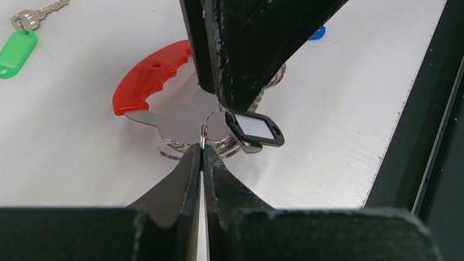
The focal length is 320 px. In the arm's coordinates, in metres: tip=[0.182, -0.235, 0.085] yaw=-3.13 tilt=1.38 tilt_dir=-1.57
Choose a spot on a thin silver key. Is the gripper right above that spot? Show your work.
Thin silver key: pixel (28, 19)
Where the gripper would land: (200, 194)
Offset right in the picture ≈ -0.151 m
Offset up in the picture ≈ 0.151 m
Picture right, in the arm's axes = (cos(yaw), sin(yaw)) = (cos(-3.13), sin(-3.13)) = (-1.000, -0.012)
Picture up, in the arm's axes = (-sin(yaw), cos(yaw)) = (0.012, -1.000)
Move = offset right · picture right + offset up · picture up = -0.151 · (-1.000, -0.012) + 0.151 · (0.012, -1.000) = (0.153, -0.149) m
Target = tip + move = (0.182, -0.235) + (0.153, -0.149) = (0.335, -0.384) m
Distance to move = √(0.153² + (-0.149)²) = 0.214 m
Lined up (within 0.02 m)? 0.214 ≥ 0.02, so no
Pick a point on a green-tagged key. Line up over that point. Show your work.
Green-tagged key: pixel (20, 45)
Where the gripper would land: (200, 194)
Offset right in the picture ≈ -0.150 m
Offset up in the picture ≈ 0.121 m
Picture right, in the arm's axes = (cos(yaw), sin(yaw)) = (cos(-3.13), sin(-3.13)) = (-1.000, -0.012)
Picture up, in the arm's axes = (-sin(yaw), cos(yaw)) = (0.012, -1.000)
Move = offset right · picture right + offset up · picture up = -0.150 · (-1.000, -0.012) + 0.121 · (0.012, -1.000) = (0.151, -0.119) m
Target = tip + move = (0.182, -0.235) + (0.151, -0.119) = (0.333, -0.354) m
Distance to move = √(0.151² + (-0.119)²) = 0.192 m
Already lined up (within 0.02 m)? 0.192 ≥ 0.02, so no
